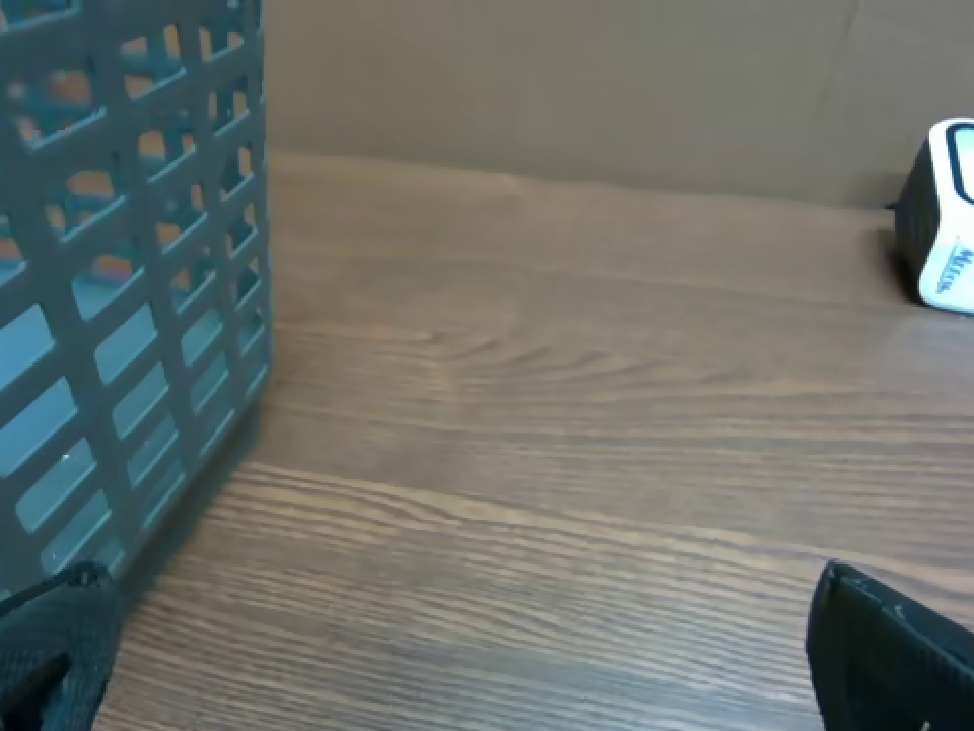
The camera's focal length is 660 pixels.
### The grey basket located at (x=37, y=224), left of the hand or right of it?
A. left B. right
A

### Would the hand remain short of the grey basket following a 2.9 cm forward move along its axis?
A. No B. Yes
B

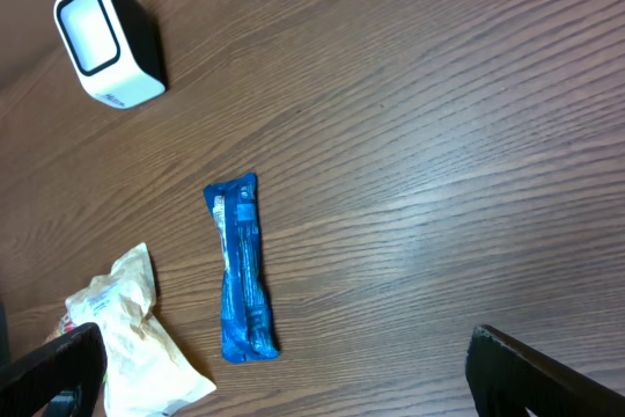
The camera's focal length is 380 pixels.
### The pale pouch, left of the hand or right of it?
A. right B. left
B

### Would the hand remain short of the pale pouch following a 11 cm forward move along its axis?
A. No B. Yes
B

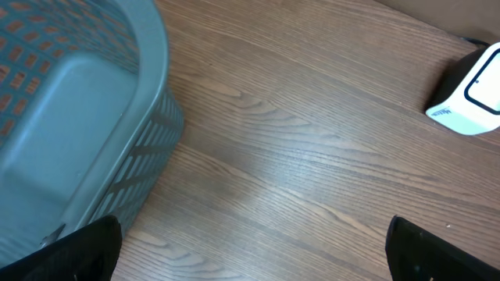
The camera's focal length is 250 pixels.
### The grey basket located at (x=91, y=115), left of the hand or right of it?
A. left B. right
A

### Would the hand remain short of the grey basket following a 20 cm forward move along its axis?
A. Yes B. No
A

